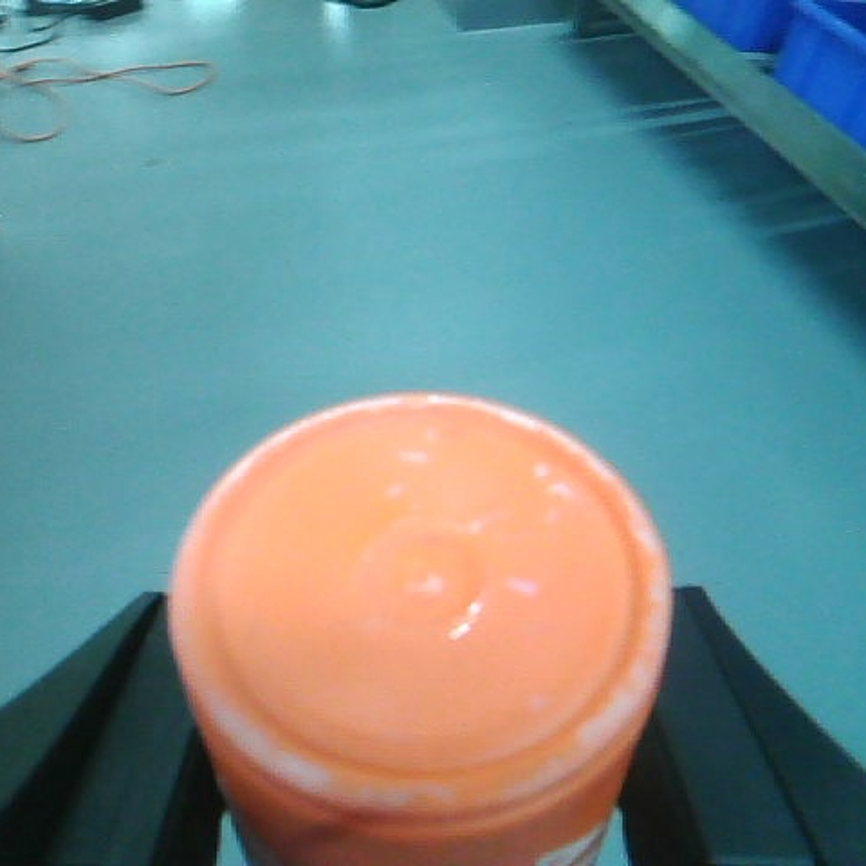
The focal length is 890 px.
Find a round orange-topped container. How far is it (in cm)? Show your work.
Position in the image: (419, 543)
Edge pixels: (170, 629), (670, 629)
Span in the image = 670 − 170 = 500 px
Physical span ≈ 5.1 cm
Distance = focal length × physical span ÷ span in the image = 890 × 5.1 ÷ 500 = 9.1 cm
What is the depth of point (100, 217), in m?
2.078
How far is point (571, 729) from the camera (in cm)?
8.2
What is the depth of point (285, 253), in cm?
196.3
